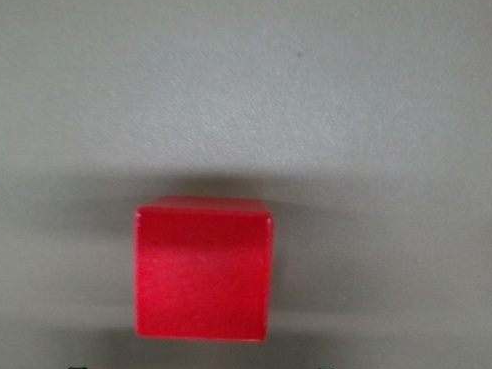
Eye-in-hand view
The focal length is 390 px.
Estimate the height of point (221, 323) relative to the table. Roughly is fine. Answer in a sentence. It's 5 centimeters up.
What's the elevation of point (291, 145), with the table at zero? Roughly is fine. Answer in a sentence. It's 0 centimeters up.
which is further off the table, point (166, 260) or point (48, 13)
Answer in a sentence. Point (166, 260) is higher.
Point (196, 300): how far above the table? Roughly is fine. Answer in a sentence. Its height is 5 centimeters.
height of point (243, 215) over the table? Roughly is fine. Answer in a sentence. Its height is 4 centimeters.
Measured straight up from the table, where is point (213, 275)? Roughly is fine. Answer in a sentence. It's 5 centimeters up.
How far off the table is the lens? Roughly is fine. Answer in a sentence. The camera is at 18 centimeters.
